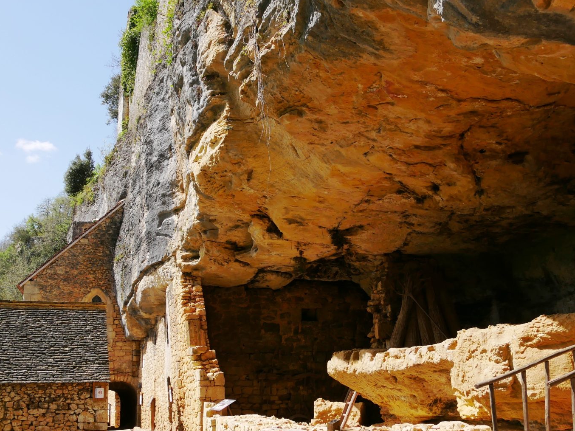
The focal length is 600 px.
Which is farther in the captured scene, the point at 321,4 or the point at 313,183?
the point at 313,183

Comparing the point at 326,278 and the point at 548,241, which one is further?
the point at 326,278

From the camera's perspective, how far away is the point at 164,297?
13.7m

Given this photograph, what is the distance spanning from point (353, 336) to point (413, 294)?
3637 mm

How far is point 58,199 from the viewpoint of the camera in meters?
34.4

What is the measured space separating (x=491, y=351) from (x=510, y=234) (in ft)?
11.6

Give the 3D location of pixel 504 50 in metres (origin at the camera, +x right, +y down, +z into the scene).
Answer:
(1.60, -1.21, 4.38)

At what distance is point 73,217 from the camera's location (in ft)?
87.7

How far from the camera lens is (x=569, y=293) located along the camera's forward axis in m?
8.57

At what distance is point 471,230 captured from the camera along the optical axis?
9.06 metres

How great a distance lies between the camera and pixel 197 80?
28.4 feet

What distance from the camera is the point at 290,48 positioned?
5.87 m

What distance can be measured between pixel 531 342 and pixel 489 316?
191 inches

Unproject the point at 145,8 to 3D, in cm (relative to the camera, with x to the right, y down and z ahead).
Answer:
(-356, -520, 1509)

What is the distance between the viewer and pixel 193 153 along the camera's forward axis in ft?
30.0

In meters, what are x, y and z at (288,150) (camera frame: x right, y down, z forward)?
(0.01, -0.85, 7.83)

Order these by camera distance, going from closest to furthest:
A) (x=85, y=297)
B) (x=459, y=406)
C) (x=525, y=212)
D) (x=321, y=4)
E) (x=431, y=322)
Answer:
(x=321, y=4) < (x=459, y=406) < (x=525, y=212) < (x=431, y=322) < (x=85, y=297)

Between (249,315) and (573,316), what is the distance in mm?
8438

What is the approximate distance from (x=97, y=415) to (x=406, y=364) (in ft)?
23.9

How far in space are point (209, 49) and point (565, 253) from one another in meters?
5.81

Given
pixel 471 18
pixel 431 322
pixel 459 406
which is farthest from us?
pixel 431 322

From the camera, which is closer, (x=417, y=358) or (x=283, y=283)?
(x=417, y=358)

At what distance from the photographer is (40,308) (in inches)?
566
